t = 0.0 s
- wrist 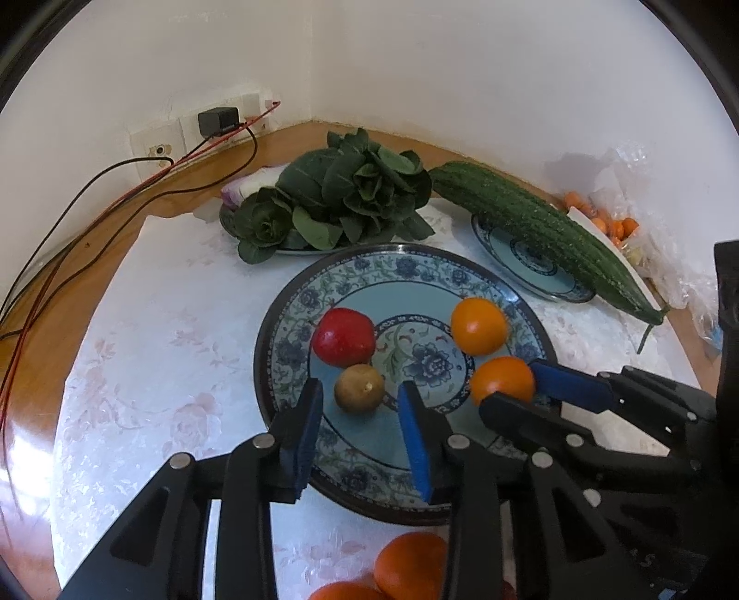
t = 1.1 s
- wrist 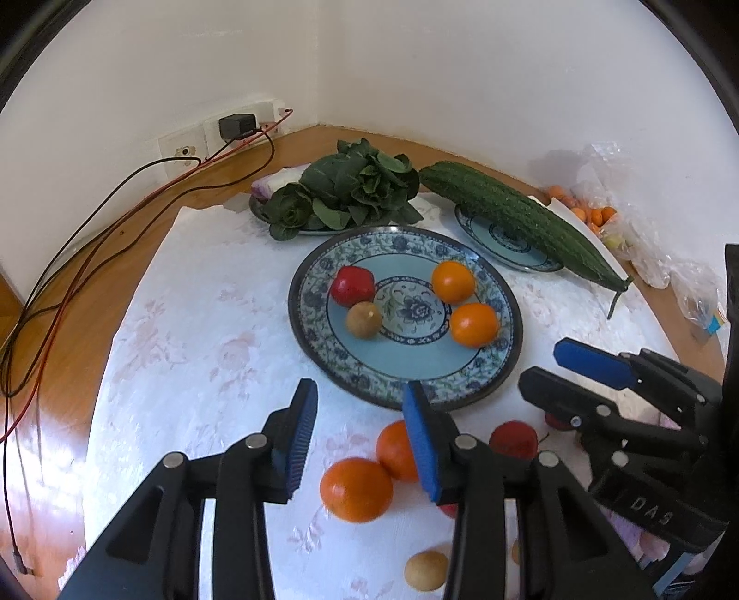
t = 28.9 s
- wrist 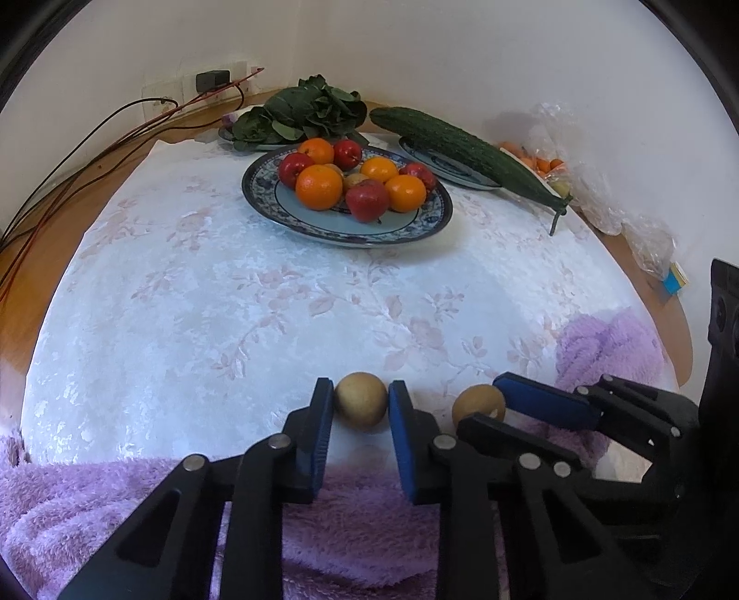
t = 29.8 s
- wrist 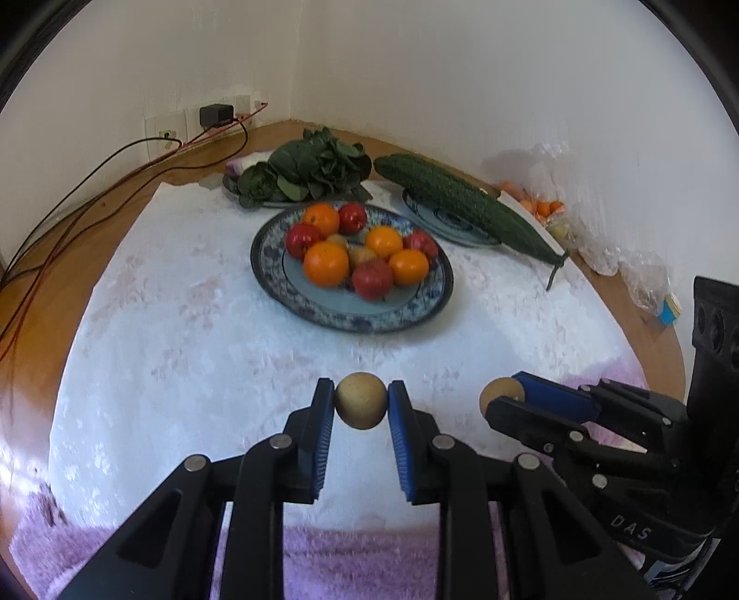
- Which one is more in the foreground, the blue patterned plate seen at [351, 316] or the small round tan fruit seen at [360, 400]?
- That's the small round tan fruit.
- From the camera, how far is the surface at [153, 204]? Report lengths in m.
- That's 0.282m.
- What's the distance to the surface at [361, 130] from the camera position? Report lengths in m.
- I'd estimate 0.583m.
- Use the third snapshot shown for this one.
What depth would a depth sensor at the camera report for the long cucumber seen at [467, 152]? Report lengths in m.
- The depth is 0.273m.
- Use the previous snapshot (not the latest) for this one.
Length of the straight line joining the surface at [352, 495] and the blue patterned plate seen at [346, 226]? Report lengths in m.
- approx 0.171m
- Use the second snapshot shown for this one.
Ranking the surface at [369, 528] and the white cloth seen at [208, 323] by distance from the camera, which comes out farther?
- The white cloth seen at [208, 323], I'd say.
